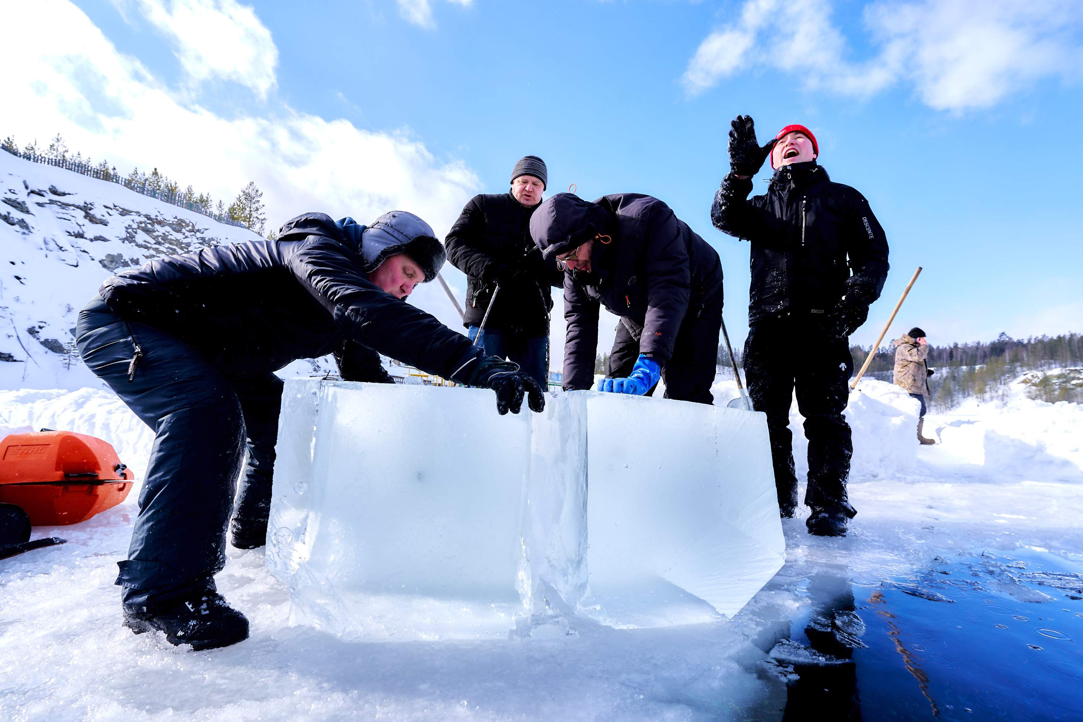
Input: The large ice block at column 514, row 510 vs the hat with ear flap at column 396, row 241: is the first one nearer the camera?
Output: yes
Input: Estimate how far from the lens the black winter boot at column 193, row 621 is.
Output: Around 4.4 ft.
Input: Depth reading at the black glove at column 507, row 384?
Output: Roughly 4.5 ft.
Input: How far away does the point at column 552, row 565 sit from the point where this was shot?
Output: 4.8 ft or so.
Input: What's the distance from my viewpoint to the point at column 223, row 319?
Output: Roughly 5.7 ft from the viewpoint.
Input: Checking: how far is the point at column 697, row 620 from my camera right now?
Output: That's 5.0 ft.
Input: For this image, determine the depth of the point at column 257, row 407.
Output: Roughly 7.0 ft.
